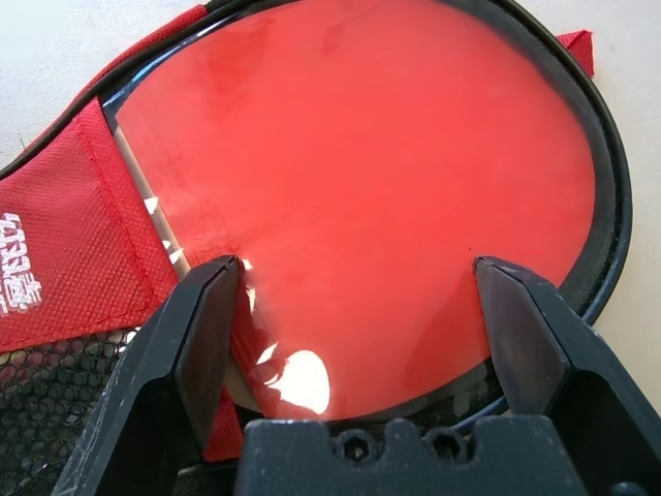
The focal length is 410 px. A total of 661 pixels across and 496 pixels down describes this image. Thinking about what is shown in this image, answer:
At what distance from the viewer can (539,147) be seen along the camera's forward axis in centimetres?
13.9

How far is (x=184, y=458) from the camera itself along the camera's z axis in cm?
8.2

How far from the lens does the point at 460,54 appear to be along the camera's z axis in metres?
0.151

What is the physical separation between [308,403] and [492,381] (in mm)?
52

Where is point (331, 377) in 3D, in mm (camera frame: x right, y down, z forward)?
(2, 37, 115)

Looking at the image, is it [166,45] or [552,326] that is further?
[166,45]

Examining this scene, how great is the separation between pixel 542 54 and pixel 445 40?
3.7 cm

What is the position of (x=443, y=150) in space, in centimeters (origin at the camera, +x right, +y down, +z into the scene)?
(4.0, -3.3, 13.5)

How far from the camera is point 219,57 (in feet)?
0.483

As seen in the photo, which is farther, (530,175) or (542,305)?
(530,175)

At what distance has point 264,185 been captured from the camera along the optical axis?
13.2cm

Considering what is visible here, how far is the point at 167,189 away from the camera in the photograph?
13.1cm

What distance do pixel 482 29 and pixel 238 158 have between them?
0.352 feet

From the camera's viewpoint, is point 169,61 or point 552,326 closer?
point 552,326

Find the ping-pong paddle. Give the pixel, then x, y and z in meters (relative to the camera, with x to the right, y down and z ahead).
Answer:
[351, 176], at (0.009, -0.023, 0.132)

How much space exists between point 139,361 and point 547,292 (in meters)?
0.086

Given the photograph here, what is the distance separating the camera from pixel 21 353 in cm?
11.2

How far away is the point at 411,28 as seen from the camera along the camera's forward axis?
15.4cm
